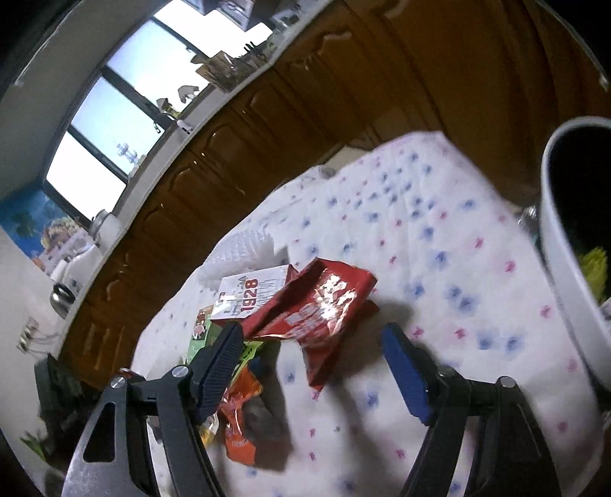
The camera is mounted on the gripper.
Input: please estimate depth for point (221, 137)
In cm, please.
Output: ~118.1 cm
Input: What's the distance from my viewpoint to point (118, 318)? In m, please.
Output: ~0.824 m
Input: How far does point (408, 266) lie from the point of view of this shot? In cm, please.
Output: ~15.1 cm
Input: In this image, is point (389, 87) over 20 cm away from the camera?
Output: Yep
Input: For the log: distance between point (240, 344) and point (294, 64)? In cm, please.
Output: ~124.6 cm
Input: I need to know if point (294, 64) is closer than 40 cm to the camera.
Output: Nope
